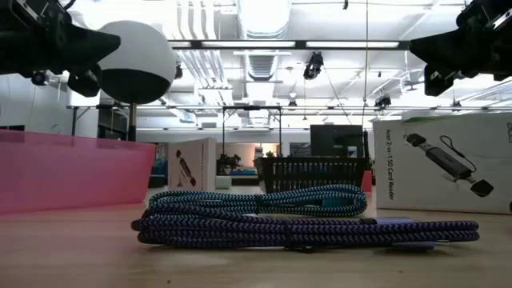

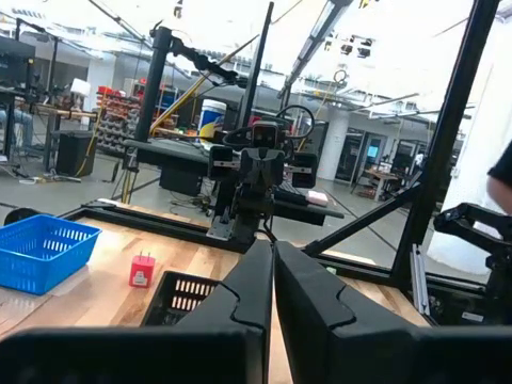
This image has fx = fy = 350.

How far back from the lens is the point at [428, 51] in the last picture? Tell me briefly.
The depth is 410 centimeters.
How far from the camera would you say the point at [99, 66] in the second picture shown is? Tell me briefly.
Roughly 425 centimeters.
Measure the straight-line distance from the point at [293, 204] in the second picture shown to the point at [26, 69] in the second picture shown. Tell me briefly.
Estimated: 387 centimeters.
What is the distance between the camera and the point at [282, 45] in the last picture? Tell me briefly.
It's 371 centimeters away.
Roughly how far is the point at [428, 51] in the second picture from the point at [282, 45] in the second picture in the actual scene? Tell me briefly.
The distance is about 176 centimeters.
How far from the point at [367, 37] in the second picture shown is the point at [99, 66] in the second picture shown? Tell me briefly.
roughly 330 centimeters
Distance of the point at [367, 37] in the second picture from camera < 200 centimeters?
Nope.
